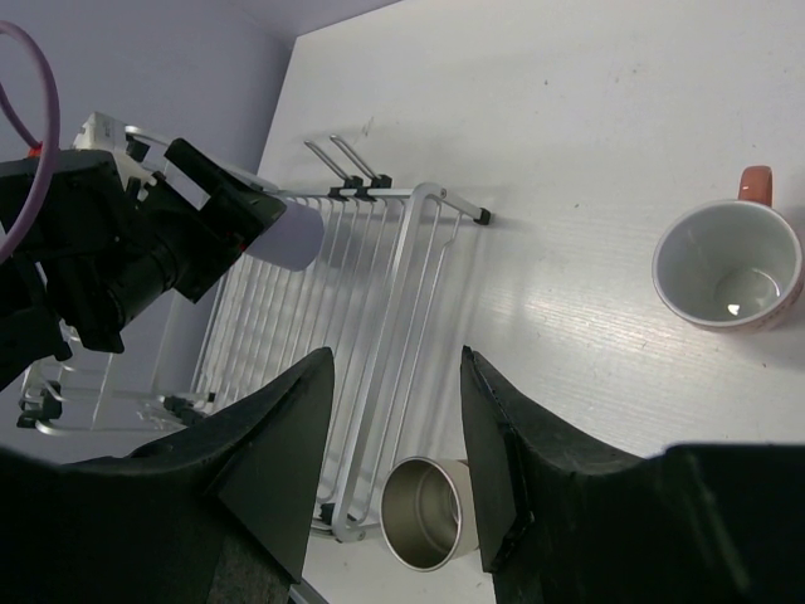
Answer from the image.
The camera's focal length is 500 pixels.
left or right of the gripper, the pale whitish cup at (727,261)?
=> right
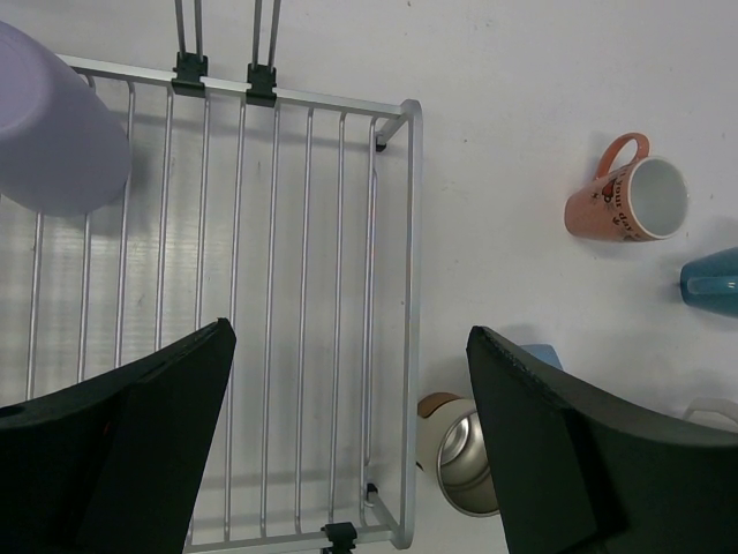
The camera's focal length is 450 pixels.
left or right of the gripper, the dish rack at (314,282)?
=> left
